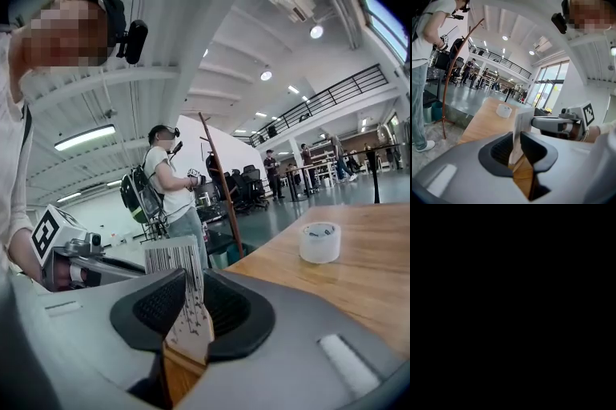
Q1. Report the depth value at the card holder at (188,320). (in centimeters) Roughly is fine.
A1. 11

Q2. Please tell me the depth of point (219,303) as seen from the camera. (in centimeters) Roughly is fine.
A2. 7

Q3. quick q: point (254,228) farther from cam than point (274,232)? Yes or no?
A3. yes

